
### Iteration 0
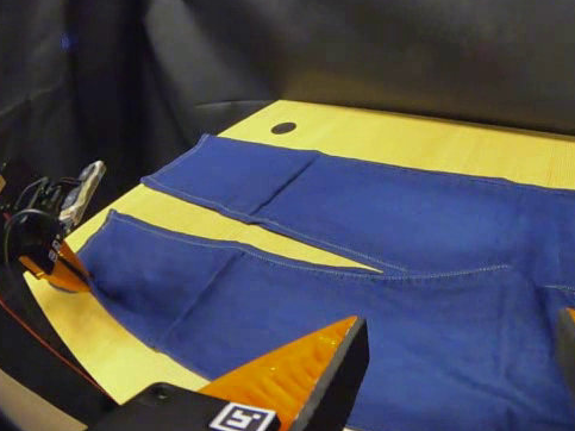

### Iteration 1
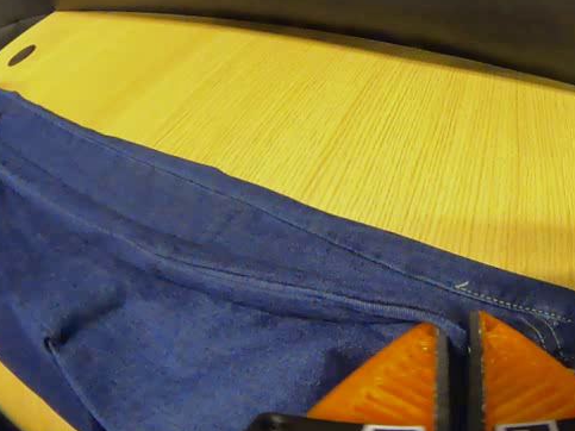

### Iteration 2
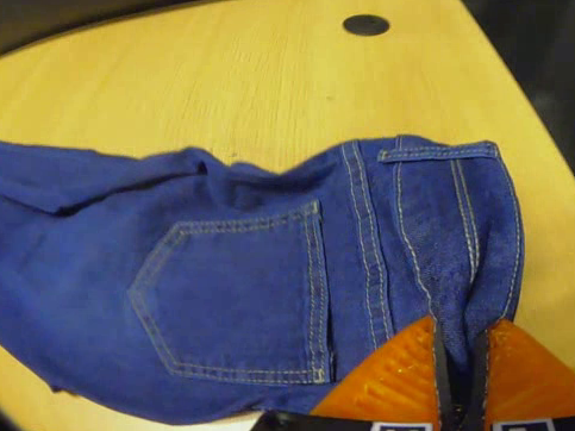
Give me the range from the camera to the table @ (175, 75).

Looks like 379 millimeters.

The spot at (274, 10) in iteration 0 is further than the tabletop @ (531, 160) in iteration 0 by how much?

201 millimeters farther.

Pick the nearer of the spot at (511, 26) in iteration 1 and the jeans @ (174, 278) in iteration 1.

The jeans @ (174, 278) in iteration 1, by the look of it.

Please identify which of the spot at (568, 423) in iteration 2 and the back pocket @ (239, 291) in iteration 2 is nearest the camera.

The spot at (568, 423) in iteration 2 sits closer.

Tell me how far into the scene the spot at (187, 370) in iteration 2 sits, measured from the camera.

200 millimeters from the camera.

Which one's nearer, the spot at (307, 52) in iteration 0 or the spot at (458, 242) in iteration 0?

Looks like the spot at (458, 242) in iteration 0.

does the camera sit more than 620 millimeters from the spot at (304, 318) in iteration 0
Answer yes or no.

no

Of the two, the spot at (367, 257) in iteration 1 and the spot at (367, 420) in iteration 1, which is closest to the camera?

Going with the spot at (367, 420) in iteration 1.

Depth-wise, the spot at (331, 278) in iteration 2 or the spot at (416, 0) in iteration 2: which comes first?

Going with the spot at (331, 278) in iteration 2.

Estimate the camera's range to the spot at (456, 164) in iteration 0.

Depth: 544 millimeters.

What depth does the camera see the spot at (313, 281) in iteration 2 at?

Approximately 218 millimeters.

